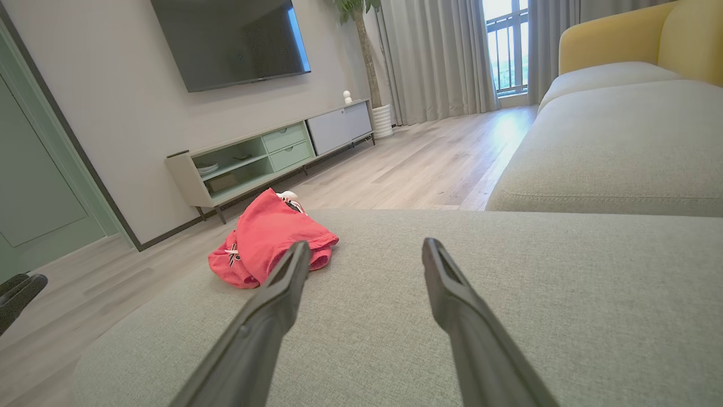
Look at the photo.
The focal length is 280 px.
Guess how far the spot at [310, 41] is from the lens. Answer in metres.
approx. 2.77 meters
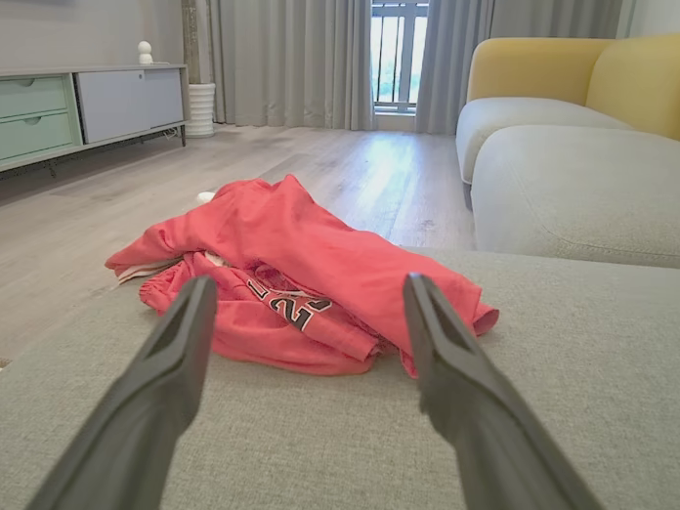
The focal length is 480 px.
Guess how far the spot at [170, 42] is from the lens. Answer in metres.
approx. 3.26 meters
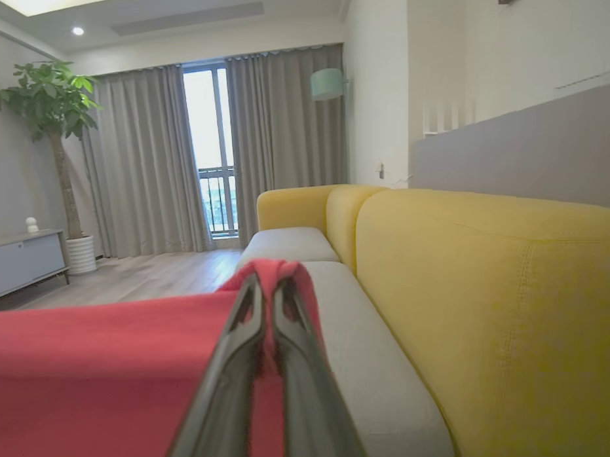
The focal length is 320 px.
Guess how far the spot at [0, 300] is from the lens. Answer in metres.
approx. 2.22 meters
